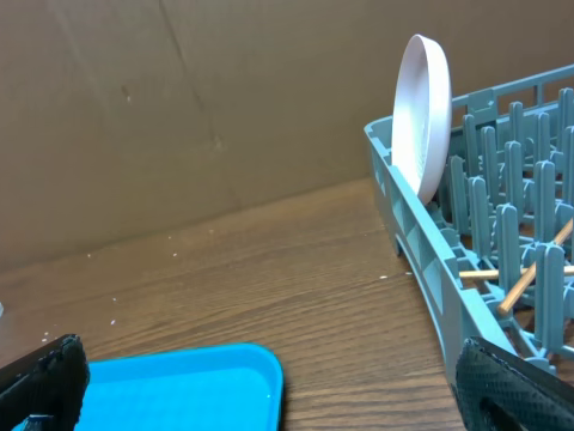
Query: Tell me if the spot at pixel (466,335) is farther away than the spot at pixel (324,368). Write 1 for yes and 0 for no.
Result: 0
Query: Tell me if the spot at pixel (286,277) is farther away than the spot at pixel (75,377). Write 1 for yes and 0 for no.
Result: 1
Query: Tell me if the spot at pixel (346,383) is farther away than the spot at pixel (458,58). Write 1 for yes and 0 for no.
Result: 0
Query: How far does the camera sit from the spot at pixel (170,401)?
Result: In this image, the depth of the spot at pixel (170,401) is roughly 32.8 cm.
